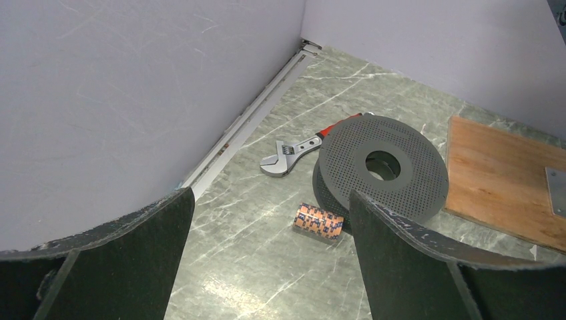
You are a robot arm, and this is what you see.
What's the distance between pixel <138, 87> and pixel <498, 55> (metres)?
0.625 m.
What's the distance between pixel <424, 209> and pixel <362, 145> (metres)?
0.131 m.
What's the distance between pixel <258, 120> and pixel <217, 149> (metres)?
0.098 m.
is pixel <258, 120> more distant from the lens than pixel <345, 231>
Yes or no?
Yes.
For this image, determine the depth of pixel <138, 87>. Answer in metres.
0.335 m.
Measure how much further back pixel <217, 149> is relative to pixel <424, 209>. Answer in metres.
0.136 m.
